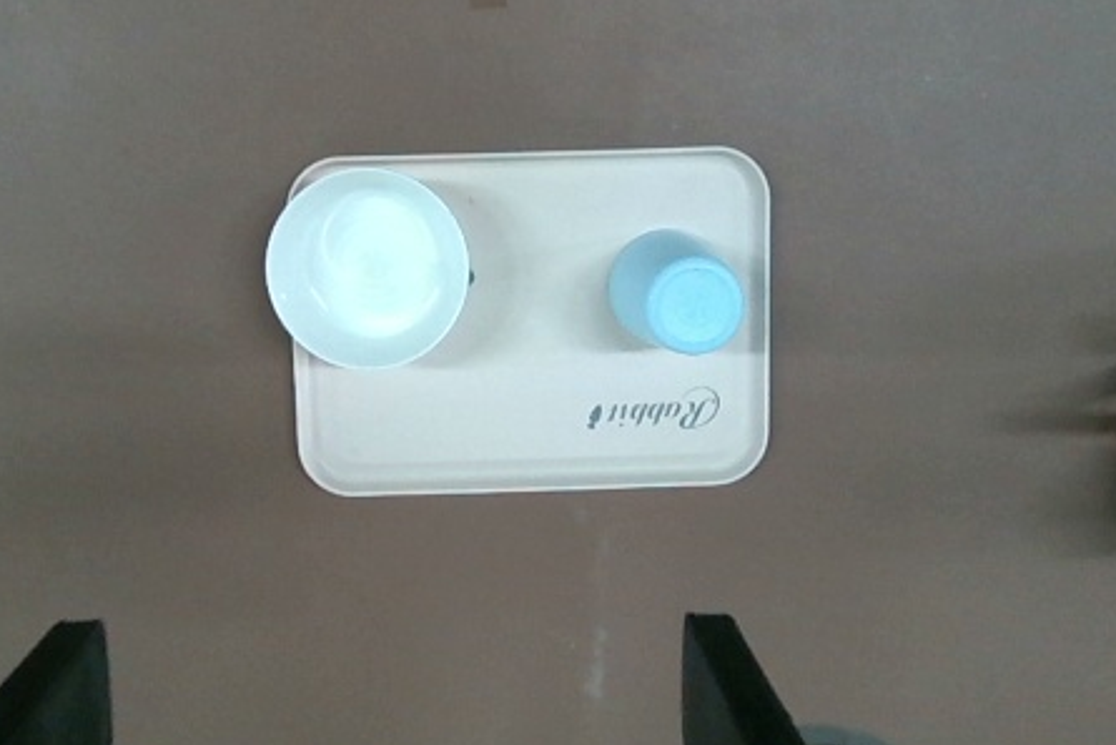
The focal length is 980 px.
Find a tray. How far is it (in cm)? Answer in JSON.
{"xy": [532, 430], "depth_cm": 63.8}
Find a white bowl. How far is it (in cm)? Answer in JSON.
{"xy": [369, 269], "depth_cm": 60.8}
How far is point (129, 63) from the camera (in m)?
0.612
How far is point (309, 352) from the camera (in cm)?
63.0
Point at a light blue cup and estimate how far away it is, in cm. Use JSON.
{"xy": [675, 289], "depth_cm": 53.6}
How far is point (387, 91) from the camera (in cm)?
61.5
